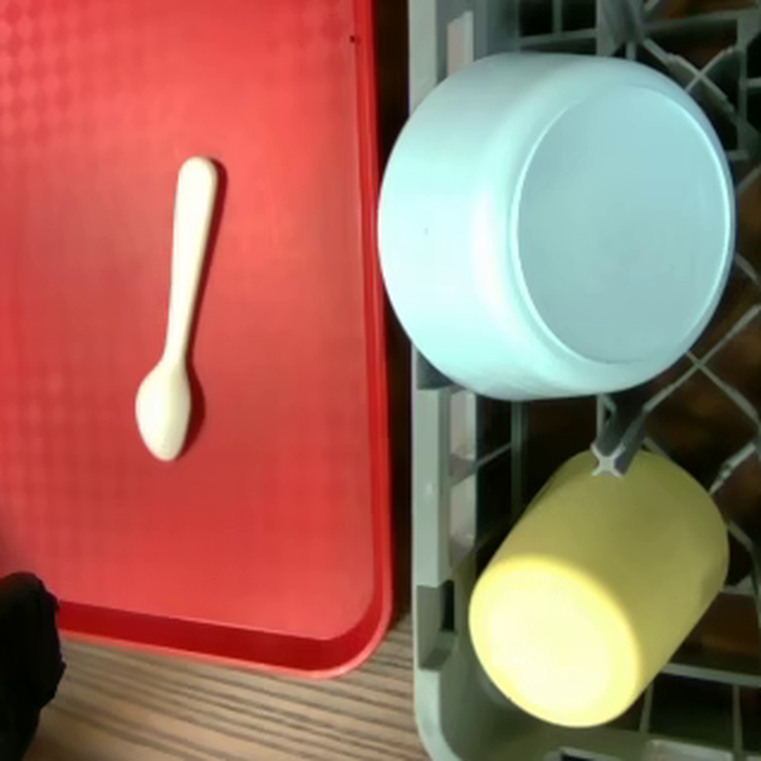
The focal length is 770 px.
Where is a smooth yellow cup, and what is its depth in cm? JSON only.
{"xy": [598, 586], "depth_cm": 22.6}
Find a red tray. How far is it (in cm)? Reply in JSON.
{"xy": [143, 34], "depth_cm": 40.5}
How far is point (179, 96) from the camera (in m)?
0.398
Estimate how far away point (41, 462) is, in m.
0.446
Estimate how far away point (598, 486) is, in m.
0.267
